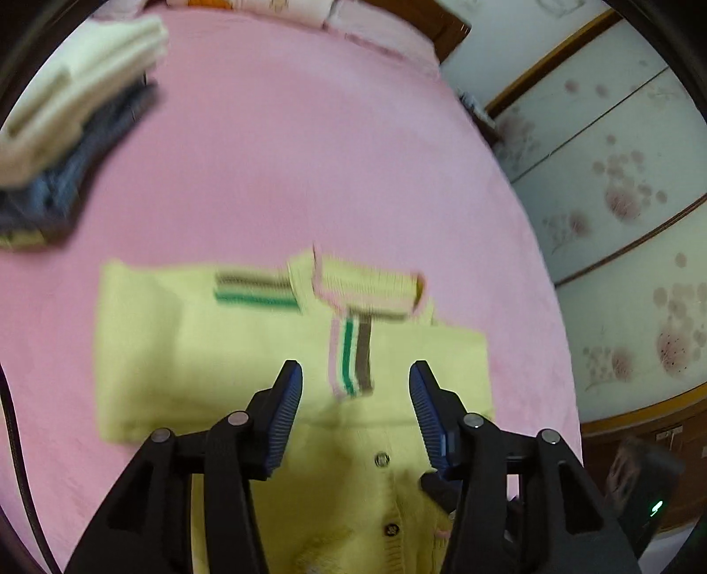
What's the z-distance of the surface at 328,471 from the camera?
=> 16.9 cm.
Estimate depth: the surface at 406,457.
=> 20.2 cm.
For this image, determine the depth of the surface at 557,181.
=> 107.8 cm.
